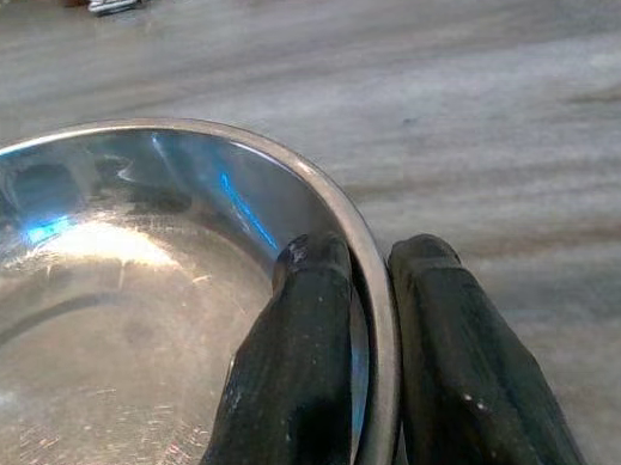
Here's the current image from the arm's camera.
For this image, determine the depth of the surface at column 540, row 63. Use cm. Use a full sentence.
In camera coordinates, the surface at column 540, row 63 has a depth of 21.4 cm.

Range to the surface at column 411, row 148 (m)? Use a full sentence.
The surface at column 411, row 148 lies at roughly 0.178 m from the camera.

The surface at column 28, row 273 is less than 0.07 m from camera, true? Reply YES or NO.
NO

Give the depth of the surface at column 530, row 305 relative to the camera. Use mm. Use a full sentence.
Measured from the camera, the surface at column 530, row 305 is 116 mm away.

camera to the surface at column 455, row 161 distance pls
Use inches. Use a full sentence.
Measured from the camera, the surface at column 455, row 161 is 6.6 in away.

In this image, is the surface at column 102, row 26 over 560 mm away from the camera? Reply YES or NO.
NO

